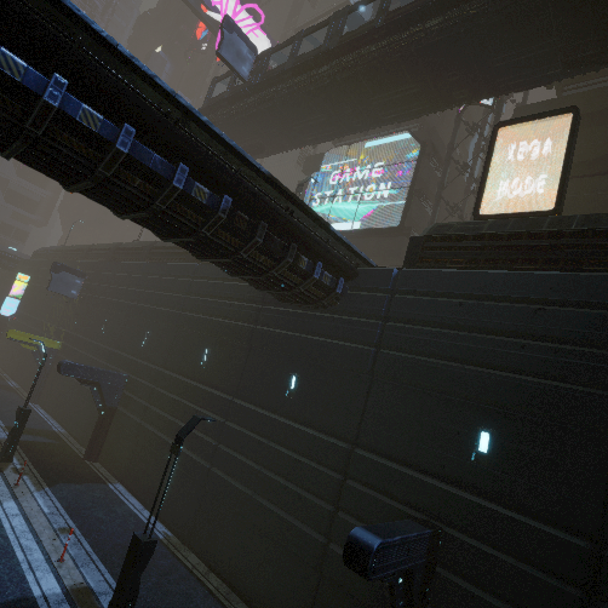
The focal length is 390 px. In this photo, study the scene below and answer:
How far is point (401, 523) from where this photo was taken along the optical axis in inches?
350

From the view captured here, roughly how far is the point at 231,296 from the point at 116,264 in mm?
14338

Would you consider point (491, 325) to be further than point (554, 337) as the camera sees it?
Yes

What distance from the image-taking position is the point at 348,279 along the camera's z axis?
14.0 m

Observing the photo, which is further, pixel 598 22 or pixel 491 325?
pixel 598 22

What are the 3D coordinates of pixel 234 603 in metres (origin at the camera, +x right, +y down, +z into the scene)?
(-2.27, 9.68, 12.16)

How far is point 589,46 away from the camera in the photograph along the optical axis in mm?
15768

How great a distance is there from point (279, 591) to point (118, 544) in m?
6.04

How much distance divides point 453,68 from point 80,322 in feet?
95.3

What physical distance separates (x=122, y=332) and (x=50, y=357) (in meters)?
9.51

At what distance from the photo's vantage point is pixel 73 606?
9799 millimetres

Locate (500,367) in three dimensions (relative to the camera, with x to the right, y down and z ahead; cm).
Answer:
(508, 166, 1030)

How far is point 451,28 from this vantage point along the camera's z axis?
16.9 metres

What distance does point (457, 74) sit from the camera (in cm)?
1892

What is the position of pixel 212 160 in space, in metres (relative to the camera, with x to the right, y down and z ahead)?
(-2.16, -3.36, 9.08)

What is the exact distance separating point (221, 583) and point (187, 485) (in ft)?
13.6

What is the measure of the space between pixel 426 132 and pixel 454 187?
5495 millimetres

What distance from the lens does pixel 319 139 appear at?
1042 inches

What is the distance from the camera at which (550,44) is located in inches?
648

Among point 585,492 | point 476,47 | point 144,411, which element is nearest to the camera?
point 585,492

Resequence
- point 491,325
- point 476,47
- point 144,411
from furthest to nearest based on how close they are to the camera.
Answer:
point 144,411, point 476,47, point 491,325

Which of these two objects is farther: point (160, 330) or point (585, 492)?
point (160, 330)

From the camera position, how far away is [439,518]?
9.94 m
